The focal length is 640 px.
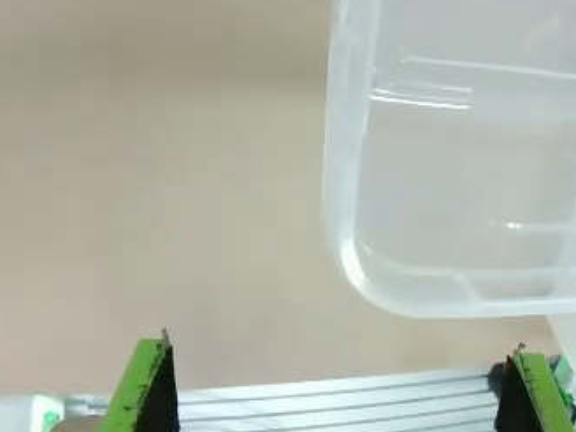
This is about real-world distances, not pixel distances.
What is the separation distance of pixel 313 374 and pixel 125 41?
0.984 ft

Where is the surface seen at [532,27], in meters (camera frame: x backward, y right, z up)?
(-0.363, 0.151, 0.117)

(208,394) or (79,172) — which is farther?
(208,394)

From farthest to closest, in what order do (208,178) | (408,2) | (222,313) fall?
1. (222,313)
2. (208,178)
3. (408,2)

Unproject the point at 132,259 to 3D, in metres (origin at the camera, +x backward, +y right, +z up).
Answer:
(-0.413, -0.103, -0.028)

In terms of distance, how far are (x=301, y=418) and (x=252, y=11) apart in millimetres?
542

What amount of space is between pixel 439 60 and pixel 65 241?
26.1cm

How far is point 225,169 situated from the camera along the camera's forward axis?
391mm

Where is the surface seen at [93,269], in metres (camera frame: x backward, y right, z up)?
(-0.412, -0.130, -0.036)

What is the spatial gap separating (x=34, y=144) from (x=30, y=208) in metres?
0.044

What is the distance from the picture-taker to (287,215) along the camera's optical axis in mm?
417

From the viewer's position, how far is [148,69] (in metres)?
0.348

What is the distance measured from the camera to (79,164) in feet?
1.215

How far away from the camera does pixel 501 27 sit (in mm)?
361

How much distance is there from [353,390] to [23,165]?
1.647 ft

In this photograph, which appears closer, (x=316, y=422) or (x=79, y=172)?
(x=79, y=172)

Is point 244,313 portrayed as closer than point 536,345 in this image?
Yes

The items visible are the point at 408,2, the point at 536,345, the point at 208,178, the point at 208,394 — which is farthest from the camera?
the point at 208,394

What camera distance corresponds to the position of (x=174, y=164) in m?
0.383

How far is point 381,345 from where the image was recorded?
0.498 meters

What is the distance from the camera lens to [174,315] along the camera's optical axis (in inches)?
17.46

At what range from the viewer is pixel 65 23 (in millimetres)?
325

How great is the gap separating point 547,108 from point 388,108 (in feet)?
0.361
